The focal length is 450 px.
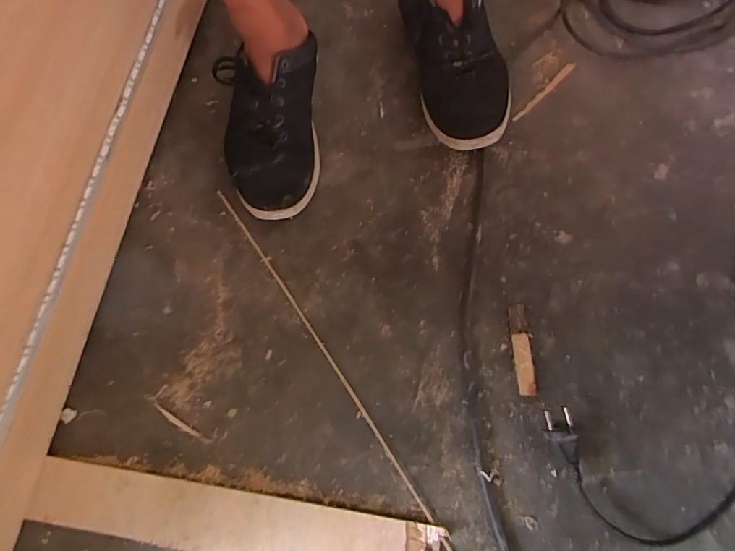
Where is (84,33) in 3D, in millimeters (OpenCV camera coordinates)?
(-263, -224, 419)

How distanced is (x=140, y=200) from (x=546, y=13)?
57.5 cm

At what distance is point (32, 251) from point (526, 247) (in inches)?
19.33

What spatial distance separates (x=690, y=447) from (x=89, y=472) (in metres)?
0.606

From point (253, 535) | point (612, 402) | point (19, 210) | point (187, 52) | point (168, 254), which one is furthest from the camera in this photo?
point (187, 52)

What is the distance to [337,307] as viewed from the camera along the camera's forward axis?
0.503 m

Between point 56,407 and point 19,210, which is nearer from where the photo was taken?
point 19,210

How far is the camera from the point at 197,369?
1.590ft

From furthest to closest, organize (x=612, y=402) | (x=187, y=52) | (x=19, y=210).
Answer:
1. (x=187, y=52)
2. (x=612, y=402)
3. (x=19, y=210)

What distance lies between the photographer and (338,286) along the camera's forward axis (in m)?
0.510

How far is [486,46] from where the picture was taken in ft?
1.794

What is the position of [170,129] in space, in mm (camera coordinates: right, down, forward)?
(-247, -184, 567)

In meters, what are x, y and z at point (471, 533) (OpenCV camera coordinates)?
(0.100, 0.249, 0.435)

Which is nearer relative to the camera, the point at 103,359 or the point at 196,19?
the point at 103,359

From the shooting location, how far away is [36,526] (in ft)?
1.446

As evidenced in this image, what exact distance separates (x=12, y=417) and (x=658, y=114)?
2.570 ft

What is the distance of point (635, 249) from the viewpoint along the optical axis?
1.691 ft

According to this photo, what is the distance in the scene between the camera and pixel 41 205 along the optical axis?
1.319 feet

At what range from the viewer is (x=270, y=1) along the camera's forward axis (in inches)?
18.68

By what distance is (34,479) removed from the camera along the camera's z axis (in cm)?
44.2

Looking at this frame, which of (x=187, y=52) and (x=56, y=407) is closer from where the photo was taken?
(x=56, y=407)

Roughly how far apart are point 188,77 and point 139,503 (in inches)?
19.86

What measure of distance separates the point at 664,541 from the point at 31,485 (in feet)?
1.999
